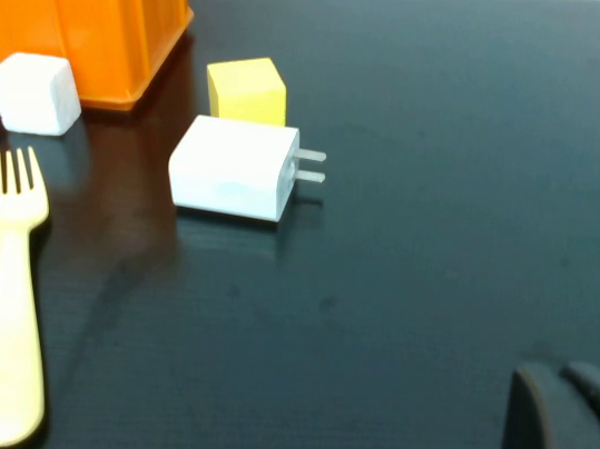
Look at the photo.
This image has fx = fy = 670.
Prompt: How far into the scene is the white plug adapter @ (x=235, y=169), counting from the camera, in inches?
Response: Around 13.1 inches.

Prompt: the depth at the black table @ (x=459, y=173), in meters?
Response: It's 0.384 meters away.

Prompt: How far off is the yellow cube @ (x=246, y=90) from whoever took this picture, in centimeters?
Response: 37.8 centimeters.

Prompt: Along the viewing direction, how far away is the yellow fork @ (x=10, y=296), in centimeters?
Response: 27.8 centimeters from the camera.

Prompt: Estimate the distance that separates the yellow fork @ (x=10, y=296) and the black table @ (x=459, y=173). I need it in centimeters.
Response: Approximately 24.3 centimeters.

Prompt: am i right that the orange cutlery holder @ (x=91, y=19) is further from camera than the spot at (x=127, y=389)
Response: yes

